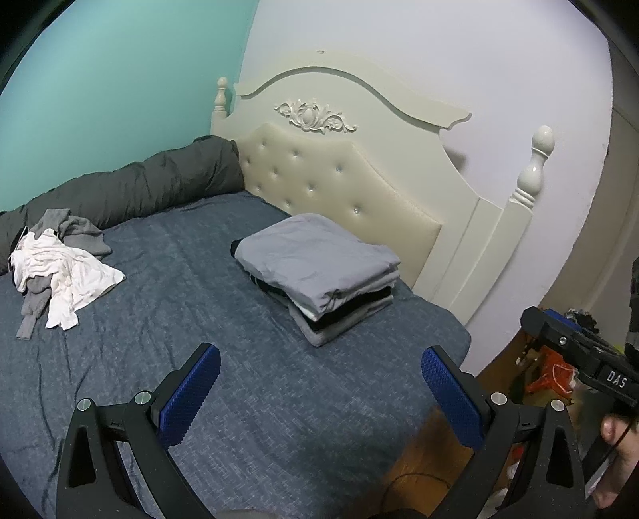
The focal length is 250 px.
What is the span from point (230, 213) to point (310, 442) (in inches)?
32.09

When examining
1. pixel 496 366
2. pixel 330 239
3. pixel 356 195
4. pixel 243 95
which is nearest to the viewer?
pixel 330 239

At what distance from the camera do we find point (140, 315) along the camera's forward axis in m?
0.46

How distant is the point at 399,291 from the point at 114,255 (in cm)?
88.1

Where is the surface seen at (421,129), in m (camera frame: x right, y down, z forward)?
(0.251, -0.356, 0.504)

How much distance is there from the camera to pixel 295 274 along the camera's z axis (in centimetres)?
44.1

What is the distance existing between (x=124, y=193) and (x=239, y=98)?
657 mm

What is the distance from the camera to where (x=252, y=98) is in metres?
0.83

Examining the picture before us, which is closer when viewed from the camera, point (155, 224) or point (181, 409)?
point (181, 409)

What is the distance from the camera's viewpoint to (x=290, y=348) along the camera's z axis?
1.566ft

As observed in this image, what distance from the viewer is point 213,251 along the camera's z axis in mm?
698

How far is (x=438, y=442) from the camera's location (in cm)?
73.6

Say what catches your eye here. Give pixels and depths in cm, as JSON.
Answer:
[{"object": "dark rolled duvet", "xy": [131, 187], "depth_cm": 71.0}, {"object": "cream tufted headboard", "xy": [344, 187], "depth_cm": 71.2}, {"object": "bed", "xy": [167, 280], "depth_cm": 56.9}]

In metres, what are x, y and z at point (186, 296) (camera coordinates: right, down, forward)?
(-0.330, 0.062, 0.542)

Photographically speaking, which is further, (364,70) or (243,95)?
(243,95)

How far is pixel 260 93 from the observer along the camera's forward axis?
794mm

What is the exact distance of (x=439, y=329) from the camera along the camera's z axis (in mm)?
547

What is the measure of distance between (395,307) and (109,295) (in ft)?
2.47
